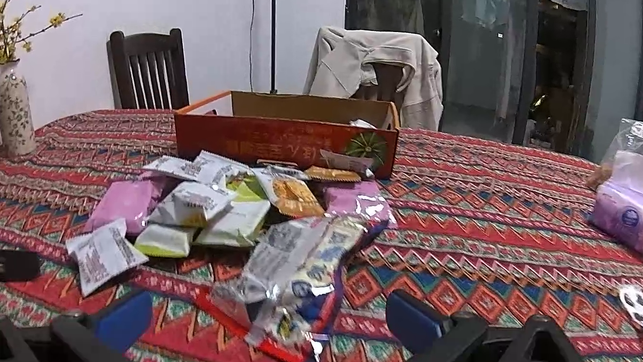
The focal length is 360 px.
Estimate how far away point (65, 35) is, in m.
0.738
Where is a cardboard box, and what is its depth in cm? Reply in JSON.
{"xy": [243, 127], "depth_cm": 47.6}
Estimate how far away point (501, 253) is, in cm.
29.6
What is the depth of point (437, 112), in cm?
119.6
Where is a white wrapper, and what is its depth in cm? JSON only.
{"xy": [103, 254], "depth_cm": 26.6}
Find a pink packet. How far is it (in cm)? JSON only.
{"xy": [359, 199], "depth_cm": 35.8}
